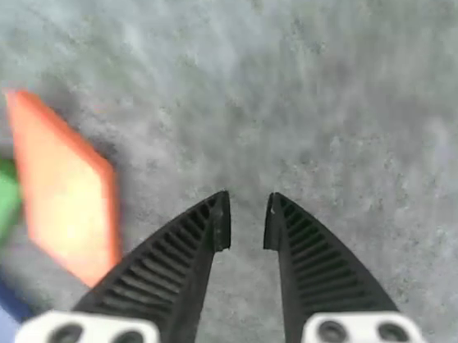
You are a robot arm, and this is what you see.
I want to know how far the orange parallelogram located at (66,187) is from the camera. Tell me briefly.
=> Measured from the camera, the orange parallelogram located at (66,187) is 4.5 inches away.
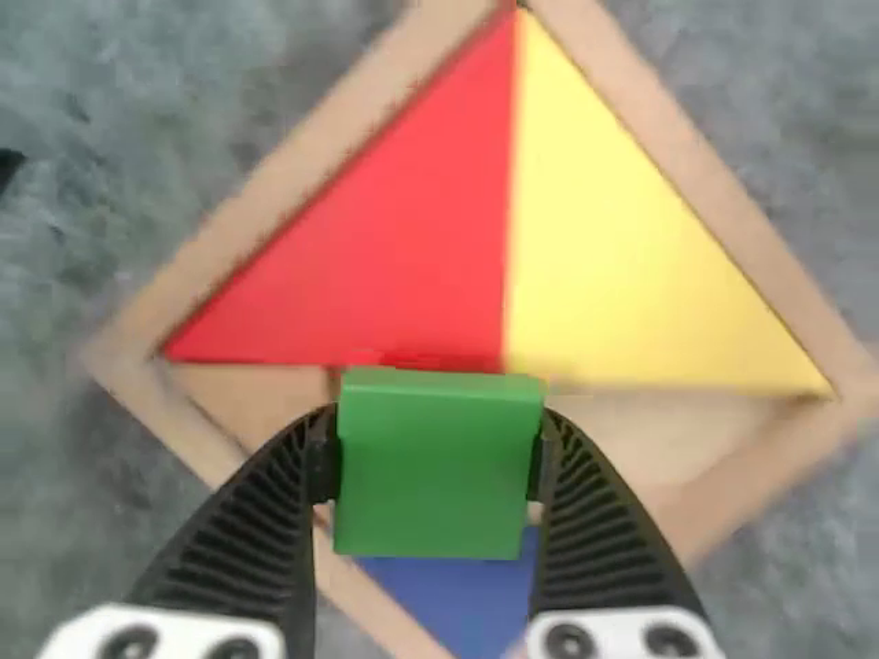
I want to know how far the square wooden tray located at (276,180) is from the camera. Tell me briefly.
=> Measured from the camera, the square wooden tray located at (276,180) is 4.8 inches away.
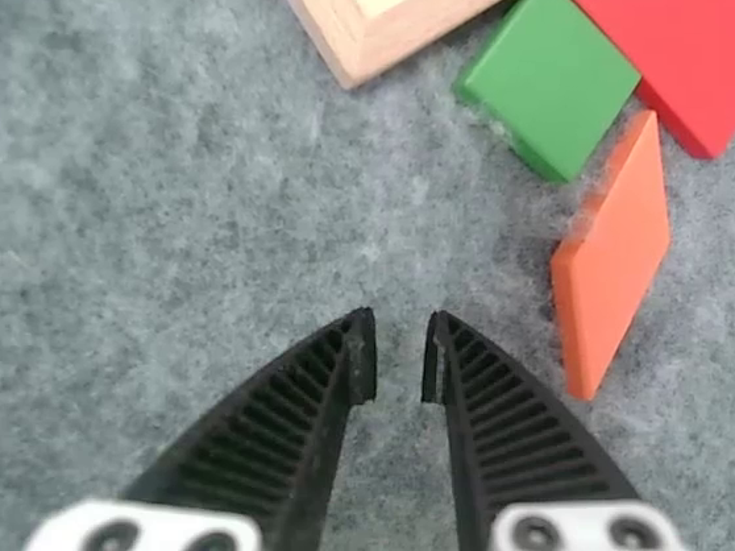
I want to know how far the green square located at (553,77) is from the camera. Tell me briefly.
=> Measured from the camera, the green square located at (553,77) is 5.3 inches away.
